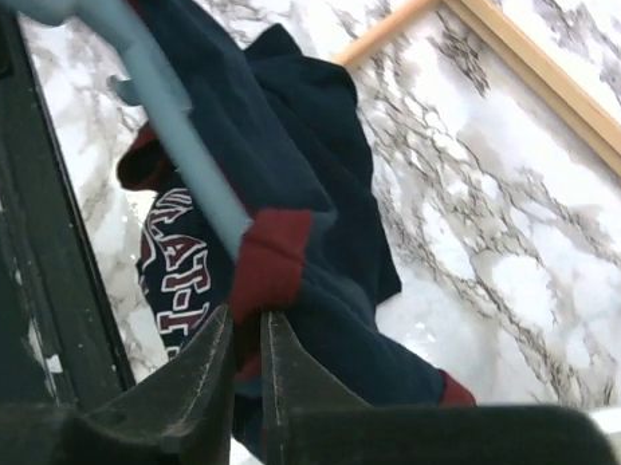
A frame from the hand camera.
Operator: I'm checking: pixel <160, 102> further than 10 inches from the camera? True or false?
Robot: false
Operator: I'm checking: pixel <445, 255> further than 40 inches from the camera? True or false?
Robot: false
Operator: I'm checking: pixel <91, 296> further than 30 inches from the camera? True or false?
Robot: false
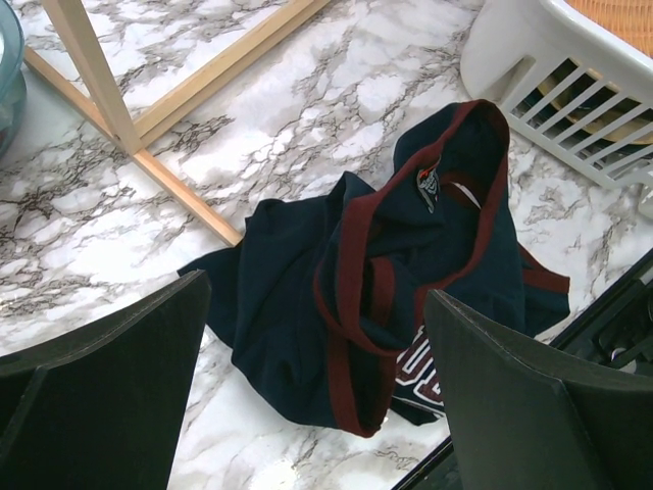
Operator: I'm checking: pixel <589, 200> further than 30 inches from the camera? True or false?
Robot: false
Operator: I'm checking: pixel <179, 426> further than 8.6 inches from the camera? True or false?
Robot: false
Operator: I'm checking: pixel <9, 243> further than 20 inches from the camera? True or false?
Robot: false
